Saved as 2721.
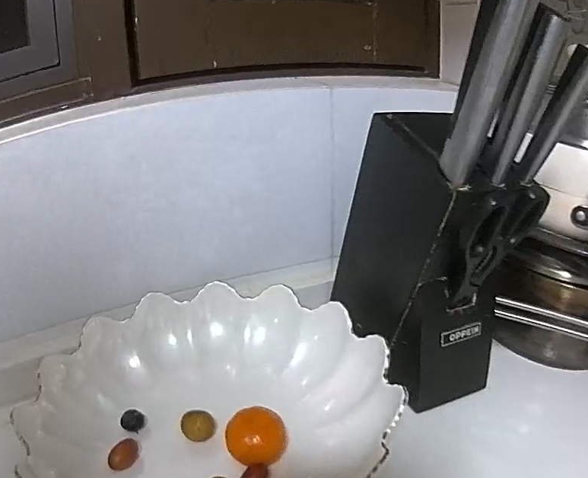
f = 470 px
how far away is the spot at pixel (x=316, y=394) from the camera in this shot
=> 37.0 cm
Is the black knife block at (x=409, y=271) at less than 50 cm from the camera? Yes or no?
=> yes
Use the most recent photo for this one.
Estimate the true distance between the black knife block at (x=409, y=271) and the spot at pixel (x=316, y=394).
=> 12.8 cm
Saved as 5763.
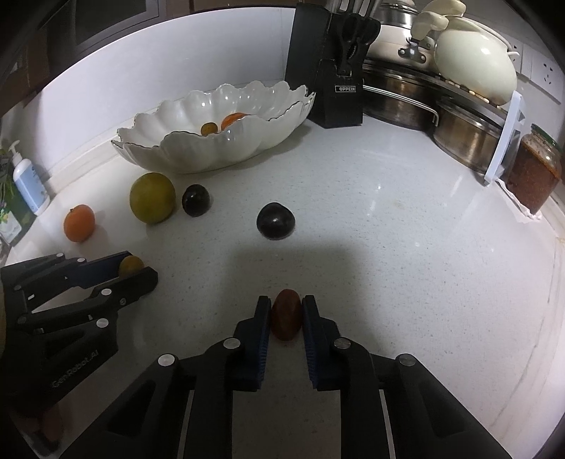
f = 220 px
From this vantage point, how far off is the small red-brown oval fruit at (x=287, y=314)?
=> 11.0 cm
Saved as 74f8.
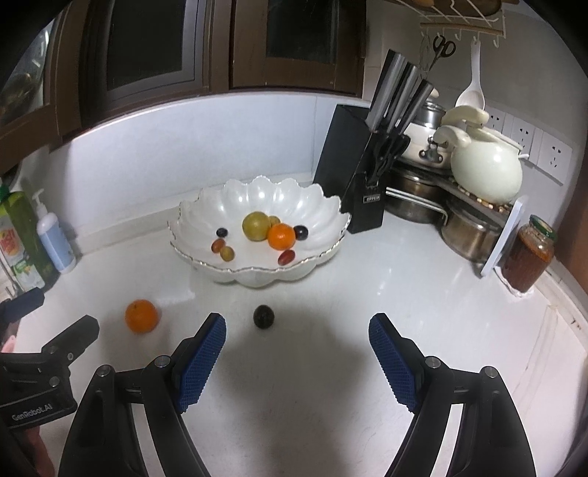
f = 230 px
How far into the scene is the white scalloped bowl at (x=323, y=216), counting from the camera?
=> 39.7 cm
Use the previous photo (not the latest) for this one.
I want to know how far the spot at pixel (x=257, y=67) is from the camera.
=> 34.3 cm
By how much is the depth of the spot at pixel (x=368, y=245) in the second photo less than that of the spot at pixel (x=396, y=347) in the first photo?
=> 21.2 cm
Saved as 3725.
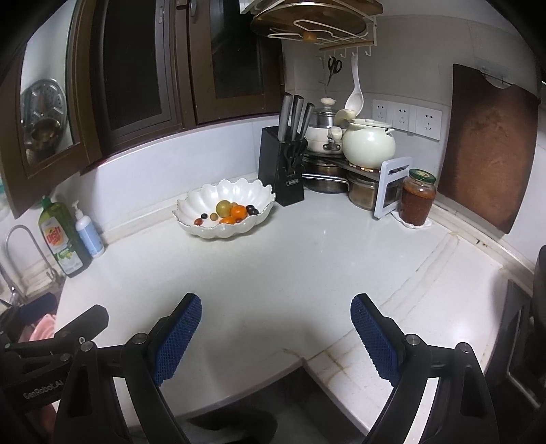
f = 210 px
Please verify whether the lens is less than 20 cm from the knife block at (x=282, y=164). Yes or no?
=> no
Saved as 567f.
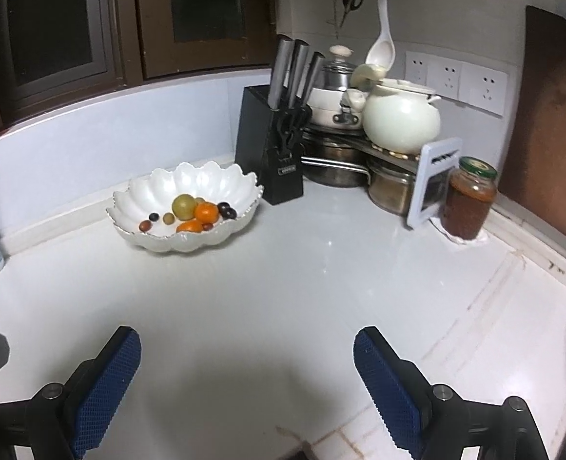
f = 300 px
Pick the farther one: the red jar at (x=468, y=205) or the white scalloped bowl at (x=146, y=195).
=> the white scalloped bowl
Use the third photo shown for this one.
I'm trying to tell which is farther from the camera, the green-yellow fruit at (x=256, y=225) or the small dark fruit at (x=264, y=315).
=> the green-yellow fruit
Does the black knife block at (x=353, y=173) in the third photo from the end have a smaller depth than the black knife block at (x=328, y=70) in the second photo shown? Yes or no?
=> no
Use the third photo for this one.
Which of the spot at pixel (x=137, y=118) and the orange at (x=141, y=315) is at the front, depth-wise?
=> the orange at (x=141, y=315)
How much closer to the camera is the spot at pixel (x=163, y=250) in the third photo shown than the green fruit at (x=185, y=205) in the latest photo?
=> 15.8 cm
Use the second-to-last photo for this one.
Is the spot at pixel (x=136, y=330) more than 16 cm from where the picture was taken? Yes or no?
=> yes
